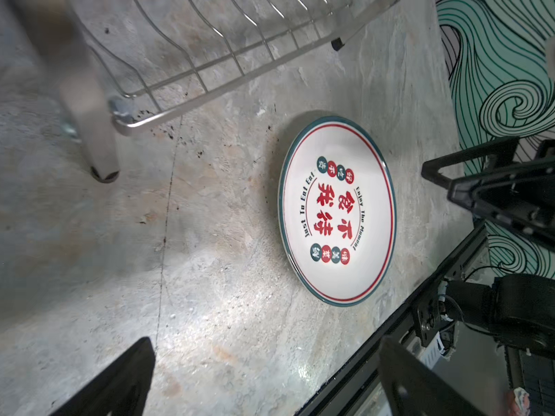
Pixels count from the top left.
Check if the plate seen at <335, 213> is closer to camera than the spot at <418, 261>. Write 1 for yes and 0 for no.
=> 1
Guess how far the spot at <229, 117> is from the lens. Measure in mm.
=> 215 millimetres.
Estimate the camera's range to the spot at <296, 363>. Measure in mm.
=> 240 millimetres.
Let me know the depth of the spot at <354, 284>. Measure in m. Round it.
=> 0.28 metres.
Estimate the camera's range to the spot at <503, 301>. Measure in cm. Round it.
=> 34 centimetres.
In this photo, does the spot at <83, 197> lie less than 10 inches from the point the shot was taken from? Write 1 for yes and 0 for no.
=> 1
